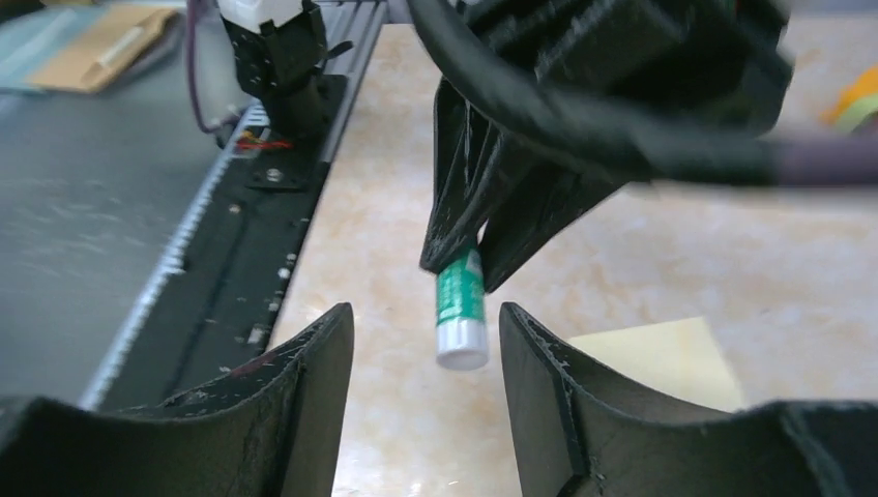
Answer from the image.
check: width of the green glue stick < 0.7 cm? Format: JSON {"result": false}
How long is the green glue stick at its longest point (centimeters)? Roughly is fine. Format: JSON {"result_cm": 4}
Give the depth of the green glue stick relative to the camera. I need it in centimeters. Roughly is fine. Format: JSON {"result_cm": 16}
